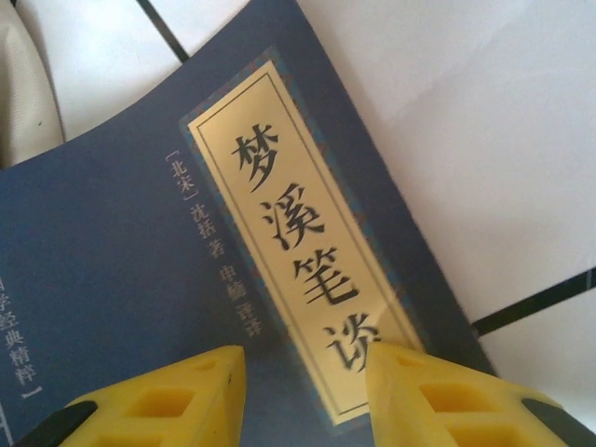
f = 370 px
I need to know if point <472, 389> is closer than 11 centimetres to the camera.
Yes.
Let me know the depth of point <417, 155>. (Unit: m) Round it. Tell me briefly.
From the viewpoint of this photo, point <417, 155> is 0.09 metres away.
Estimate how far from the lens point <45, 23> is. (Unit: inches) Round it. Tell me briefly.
From the lens, point <45, 23> is about 6 inches away.
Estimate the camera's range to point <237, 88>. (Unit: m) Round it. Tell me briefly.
Point <237, 88> is at a depth of 0.10 metres.
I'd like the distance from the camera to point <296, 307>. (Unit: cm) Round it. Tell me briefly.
Point <296, 307> sits 10 centimetres from the camera.
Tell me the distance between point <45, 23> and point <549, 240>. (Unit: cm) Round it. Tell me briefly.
The direct distance between point <45, 23> and point <549, 240> works out to 19 centimetres.
